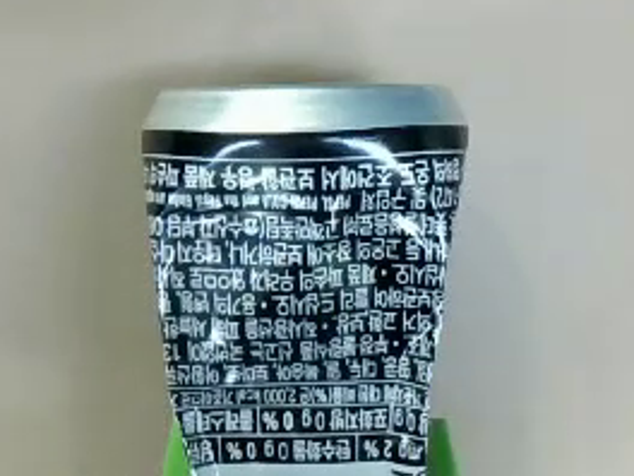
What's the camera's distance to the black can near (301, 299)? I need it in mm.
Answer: 116 mm
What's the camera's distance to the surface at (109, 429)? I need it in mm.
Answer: 165 mm
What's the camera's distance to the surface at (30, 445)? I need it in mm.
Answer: 163 mm
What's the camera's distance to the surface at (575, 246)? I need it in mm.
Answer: 175 mm
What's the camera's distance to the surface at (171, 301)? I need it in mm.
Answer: 117 mm
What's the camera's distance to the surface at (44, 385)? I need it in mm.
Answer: 162 mm
